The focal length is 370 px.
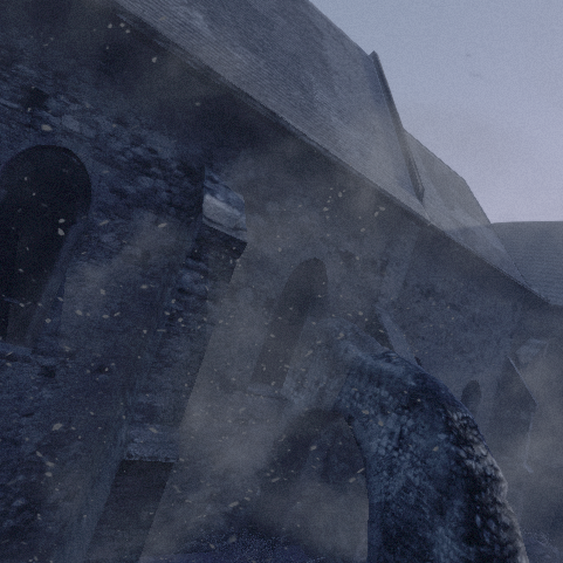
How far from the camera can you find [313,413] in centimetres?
665

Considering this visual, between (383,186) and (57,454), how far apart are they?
6.93 m

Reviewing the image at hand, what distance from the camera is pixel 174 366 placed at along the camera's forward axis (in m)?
5.01

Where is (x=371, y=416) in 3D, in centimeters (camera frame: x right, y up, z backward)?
(126, -183, -514)

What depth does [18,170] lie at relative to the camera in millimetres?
5262

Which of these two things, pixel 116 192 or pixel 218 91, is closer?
pixel 116 192

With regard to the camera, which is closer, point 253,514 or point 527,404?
point 253,514

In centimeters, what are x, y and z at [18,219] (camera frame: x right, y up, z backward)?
(-348, 85, -533)

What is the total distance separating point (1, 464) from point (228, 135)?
5.48m

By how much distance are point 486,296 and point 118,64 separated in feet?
34.3

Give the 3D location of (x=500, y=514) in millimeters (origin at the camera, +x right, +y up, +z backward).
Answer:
(2299, -2428, -3831)

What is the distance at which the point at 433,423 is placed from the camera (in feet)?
14.0

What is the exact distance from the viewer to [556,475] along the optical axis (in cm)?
1102

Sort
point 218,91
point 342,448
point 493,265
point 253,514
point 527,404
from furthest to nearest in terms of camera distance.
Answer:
point 527,404 > point 493,265 > point 342,448 > point 253,514 > point 218,91

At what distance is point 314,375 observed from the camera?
6.72 metres

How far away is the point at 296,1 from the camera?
10284 millimetres

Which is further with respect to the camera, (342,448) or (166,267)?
(342,448)

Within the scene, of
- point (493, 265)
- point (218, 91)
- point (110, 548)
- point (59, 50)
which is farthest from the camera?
point (493, 265)

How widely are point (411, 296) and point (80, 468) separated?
23.8ft

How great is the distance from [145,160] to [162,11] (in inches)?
94.0

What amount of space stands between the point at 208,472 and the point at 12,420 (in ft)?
9.74

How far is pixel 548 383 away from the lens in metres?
12.4

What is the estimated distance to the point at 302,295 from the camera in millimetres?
7533
